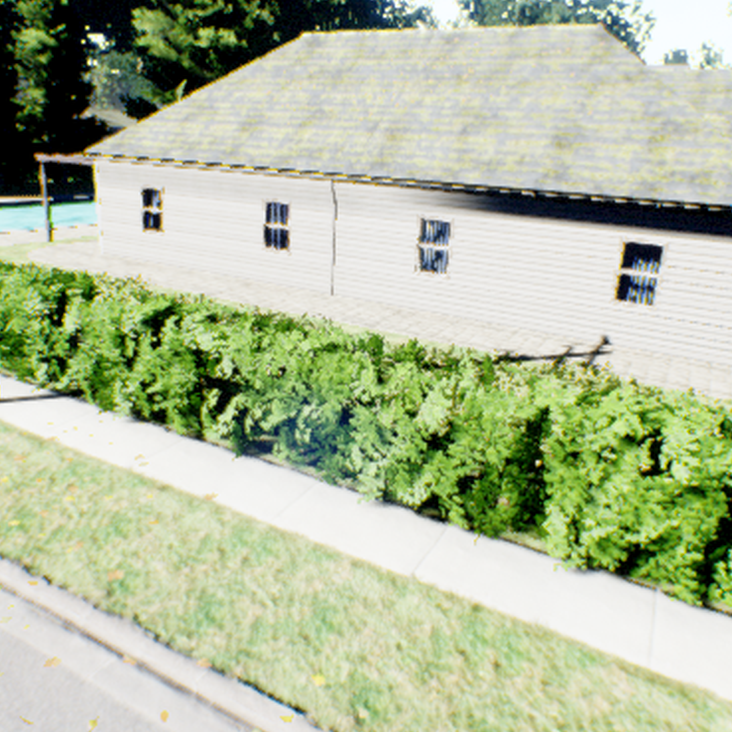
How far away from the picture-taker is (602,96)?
52.3 feet

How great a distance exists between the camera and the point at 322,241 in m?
18.0

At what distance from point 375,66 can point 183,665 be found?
18.6 m

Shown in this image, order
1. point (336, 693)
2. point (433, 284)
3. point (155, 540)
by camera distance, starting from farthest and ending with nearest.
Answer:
point (433, 284)
point (155, 540)
point (336, 693)

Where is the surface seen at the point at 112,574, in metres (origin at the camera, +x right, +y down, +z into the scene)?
(-2.50, 2.03, 6.35)

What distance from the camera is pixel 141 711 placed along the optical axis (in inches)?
200

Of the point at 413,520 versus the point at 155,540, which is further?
the point at 413,520

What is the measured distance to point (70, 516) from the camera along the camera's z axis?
7.21 metres

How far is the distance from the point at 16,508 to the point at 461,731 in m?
5.36

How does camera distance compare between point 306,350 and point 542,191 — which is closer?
point 306,350

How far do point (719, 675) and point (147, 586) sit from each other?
519 cm

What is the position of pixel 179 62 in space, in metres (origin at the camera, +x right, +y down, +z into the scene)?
(-13.96, -22.79, 46.12)

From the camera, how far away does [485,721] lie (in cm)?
504

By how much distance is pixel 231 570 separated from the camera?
652 cm

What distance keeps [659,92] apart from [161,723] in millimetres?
16725

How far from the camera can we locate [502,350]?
14.3 metres

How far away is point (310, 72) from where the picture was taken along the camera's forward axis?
801 inches

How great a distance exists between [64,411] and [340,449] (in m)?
4.47

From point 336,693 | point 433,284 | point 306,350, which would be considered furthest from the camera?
point 433,284

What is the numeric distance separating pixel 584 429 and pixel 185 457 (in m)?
5.17

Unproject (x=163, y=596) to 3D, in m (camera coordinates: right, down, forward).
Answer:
(-1.91, 2.15, 6.11)

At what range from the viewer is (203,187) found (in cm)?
1951

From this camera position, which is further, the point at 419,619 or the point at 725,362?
the point at 725,362
